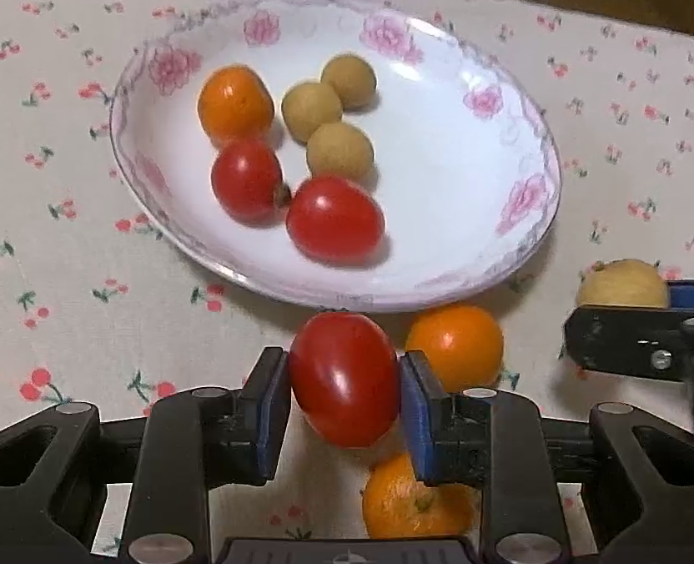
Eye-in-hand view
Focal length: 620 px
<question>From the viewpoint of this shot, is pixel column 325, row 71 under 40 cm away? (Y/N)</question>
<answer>Y</answer>
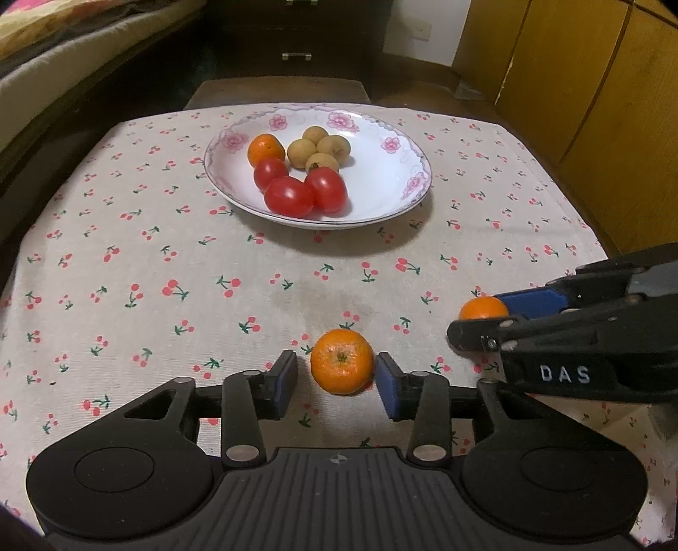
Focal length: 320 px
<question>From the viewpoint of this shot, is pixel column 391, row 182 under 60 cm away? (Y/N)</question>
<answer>Y</answer>
